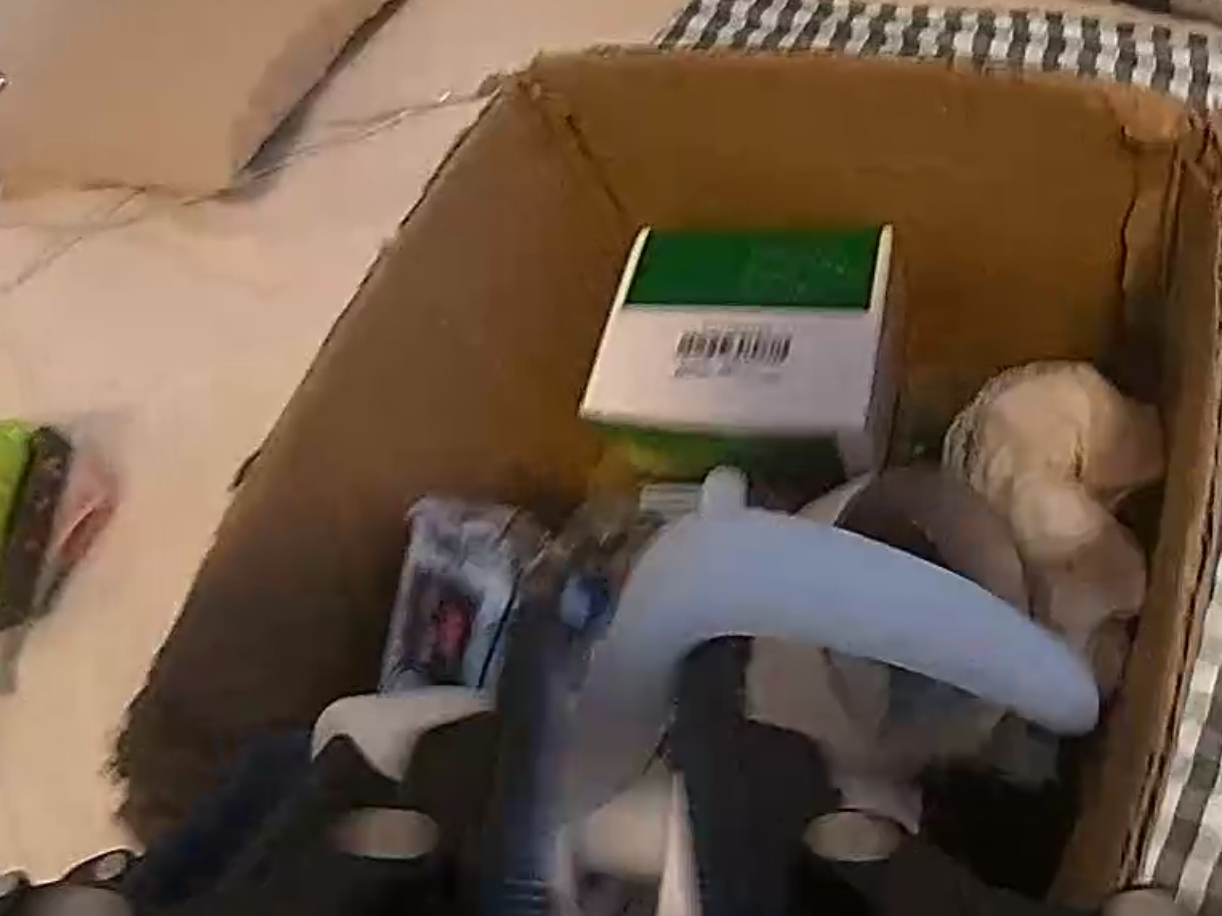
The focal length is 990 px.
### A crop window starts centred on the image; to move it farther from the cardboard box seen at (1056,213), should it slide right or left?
left

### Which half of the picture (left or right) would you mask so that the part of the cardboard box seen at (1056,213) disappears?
right

